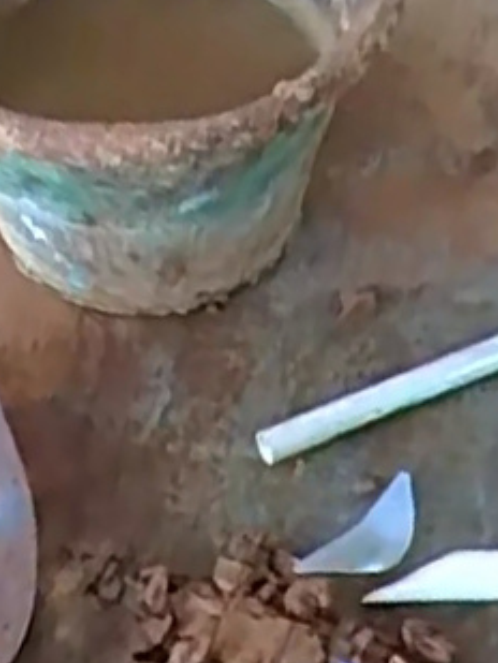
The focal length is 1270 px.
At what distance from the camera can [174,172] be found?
1.812ft

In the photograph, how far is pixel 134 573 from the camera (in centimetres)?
56.9

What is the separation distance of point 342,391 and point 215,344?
0.073 metres

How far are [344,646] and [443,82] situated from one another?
0.381 meters

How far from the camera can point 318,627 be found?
21.20 inches

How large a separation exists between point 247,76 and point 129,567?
291 mm

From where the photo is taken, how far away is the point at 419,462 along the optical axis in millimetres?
606

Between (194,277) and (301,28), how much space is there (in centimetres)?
15.0

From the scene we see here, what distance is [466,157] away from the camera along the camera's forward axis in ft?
2.378

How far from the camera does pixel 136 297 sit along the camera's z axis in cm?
65.5

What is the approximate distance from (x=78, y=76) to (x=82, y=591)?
30.3 centimetres

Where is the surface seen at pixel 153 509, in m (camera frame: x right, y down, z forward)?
(-0.045, 0.084, 0.592)

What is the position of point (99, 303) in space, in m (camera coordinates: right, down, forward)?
(-0.078, -0.014, 0.666)

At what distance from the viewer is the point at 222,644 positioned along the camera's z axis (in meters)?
0.535

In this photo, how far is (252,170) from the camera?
1.860 ft

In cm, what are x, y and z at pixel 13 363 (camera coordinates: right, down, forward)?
(-12.3, 1.7, 66.4)

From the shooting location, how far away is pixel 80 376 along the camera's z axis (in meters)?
0.644
